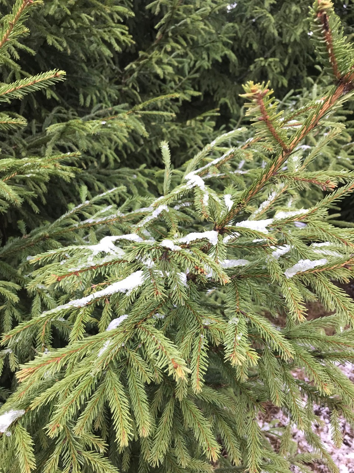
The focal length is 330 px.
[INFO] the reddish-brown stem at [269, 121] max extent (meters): 0.076
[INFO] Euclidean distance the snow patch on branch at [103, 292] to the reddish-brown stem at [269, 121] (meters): 0.353
